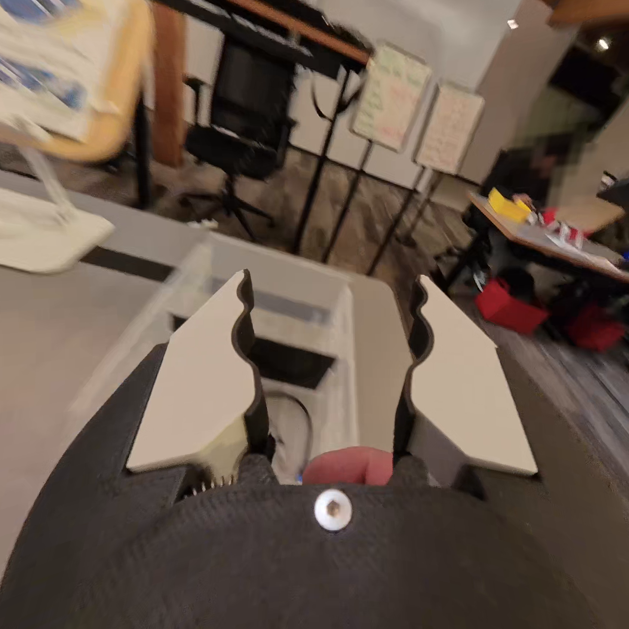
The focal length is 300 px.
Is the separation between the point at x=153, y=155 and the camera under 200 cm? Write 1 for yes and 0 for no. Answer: 0
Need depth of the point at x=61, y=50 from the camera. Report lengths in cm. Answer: 35.2 cm
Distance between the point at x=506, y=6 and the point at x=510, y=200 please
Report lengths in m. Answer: 2.875 m
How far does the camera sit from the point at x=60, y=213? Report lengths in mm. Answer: 504 mm
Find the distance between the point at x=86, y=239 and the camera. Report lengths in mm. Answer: 491 mm
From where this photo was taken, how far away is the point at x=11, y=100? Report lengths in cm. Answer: 33.9 cm
